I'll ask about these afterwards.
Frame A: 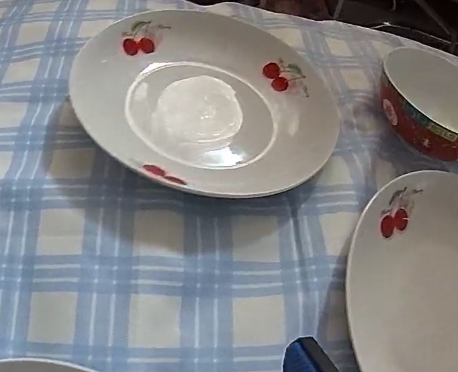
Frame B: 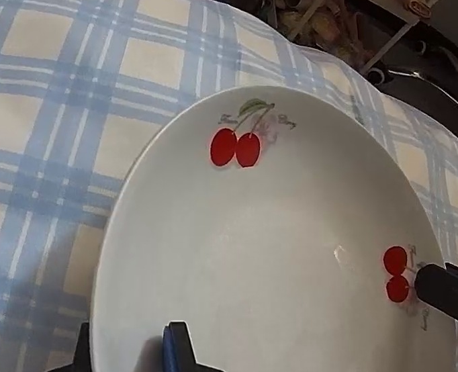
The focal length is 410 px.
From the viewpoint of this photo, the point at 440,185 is 26.0cm away.
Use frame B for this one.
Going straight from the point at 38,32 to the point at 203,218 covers 12.1cm.
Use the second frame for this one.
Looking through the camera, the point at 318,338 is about 15.9cm away.
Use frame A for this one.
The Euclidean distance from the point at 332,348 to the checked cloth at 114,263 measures 13.3cm.
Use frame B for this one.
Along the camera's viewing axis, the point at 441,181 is 26.2cm out.
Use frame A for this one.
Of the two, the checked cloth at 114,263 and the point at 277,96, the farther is the point at 277,96.
